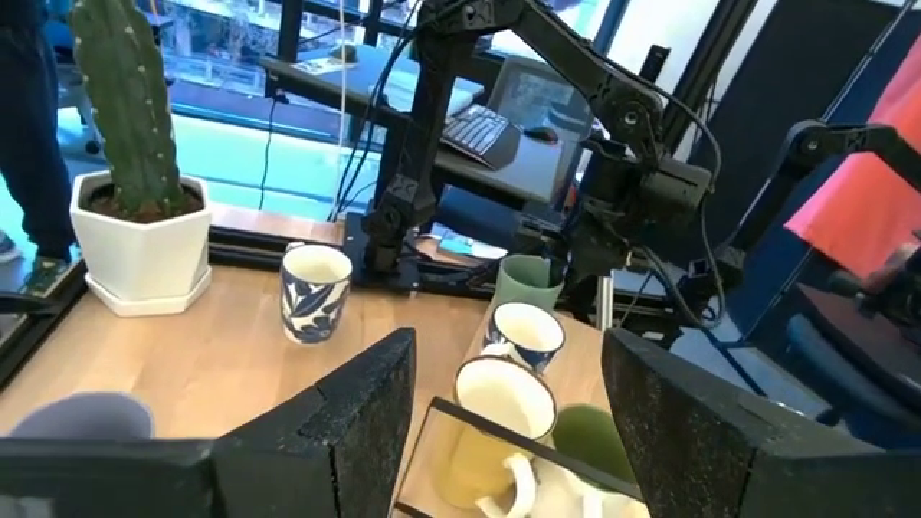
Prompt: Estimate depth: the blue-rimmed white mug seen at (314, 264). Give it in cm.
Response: 57.5 centimeters.

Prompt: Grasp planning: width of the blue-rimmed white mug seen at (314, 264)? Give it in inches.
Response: 3.0 inches.

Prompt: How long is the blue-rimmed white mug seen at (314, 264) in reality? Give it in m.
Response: 0.129 meters.

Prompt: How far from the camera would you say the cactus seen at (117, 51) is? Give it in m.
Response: 0.421 meters.

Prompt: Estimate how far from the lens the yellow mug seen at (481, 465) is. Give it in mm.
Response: 386 millimeters.

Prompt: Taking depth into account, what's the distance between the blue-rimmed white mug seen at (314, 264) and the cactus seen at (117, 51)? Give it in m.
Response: 0.281 meters.

